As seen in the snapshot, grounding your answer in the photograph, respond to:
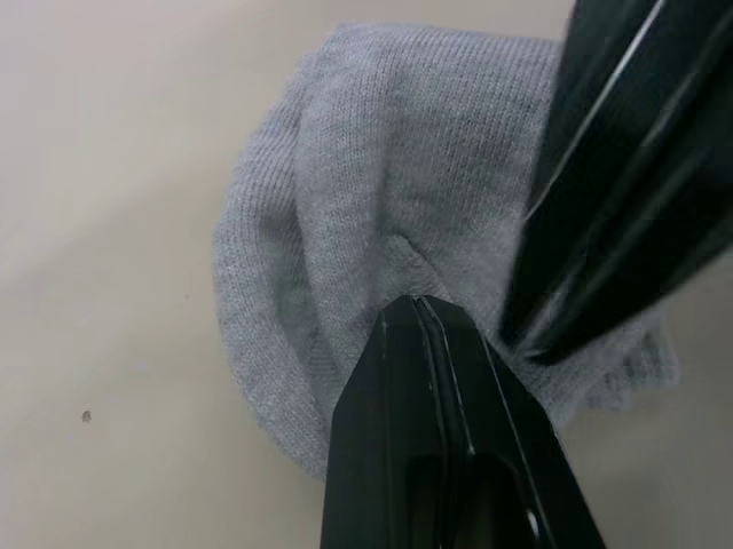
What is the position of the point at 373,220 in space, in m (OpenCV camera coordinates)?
(0.002, -0.011, 0.093)

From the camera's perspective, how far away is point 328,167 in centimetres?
8.8

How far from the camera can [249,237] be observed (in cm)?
9.0

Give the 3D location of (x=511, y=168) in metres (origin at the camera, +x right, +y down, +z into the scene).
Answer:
(0.027, -0.020, 0.085)

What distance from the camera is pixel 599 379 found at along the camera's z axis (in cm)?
8.2

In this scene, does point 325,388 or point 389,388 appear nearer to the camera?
point 389,388

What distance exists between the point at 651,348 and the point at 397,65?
0.228 feet

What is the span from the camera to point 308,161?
89mm

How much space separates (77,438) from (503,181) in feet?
0.393

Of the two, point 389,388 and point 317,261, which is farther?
point 317,261

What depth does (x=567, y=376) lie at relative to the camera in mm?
81

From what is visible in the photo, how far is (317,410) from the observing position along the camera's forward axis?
0.084 metres

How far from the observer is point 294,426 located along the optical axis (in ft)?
0.271

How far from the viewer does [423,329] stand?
73 millimetres

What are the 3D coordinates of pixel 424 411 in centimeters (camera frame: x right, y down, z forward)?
(0.8, 1.8, 6.1)

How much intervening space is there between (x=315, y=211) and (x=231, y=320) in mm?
27

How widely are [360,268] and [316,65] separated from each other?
45 millimetres

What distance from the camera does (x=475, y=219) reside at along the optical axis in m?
0.092

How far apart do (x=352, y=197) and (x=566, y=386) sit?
5.3 cm

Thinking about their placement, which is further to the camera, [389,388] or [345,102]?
[345,102]
